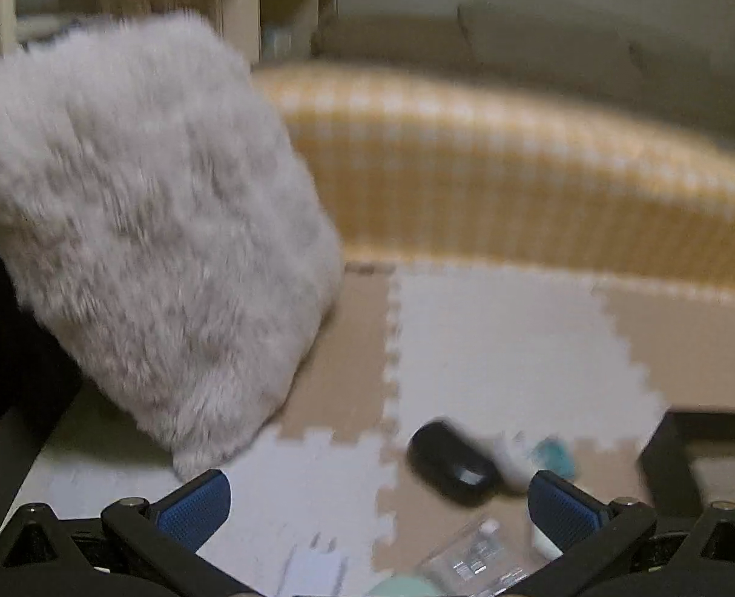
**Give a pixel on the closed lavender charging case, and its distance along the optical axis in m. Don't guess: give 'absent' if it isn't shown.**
absent

**Point to a black oval case, then give the depth in m. Don't guess: give 'absent' if it isn't shown.**
(450, 469), 0.314 meters

**the depth at the white plug adapter? Don't guess: give 'absent' if it isn't shown.**
0.250 meters

**How far does the camera sit from the fluffy grey cushion at (138, 230)? Don't guess: give 'absent' if it isn't shown.**
0.272 meters

